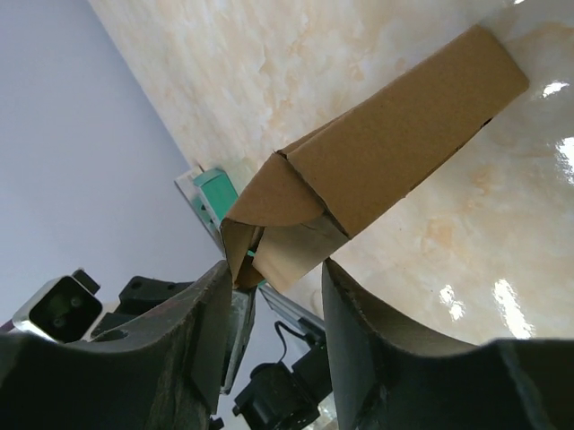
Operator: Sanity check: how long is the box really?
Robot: 11.8 centimeters
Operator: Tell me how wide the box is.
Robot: 2.9 centimeters
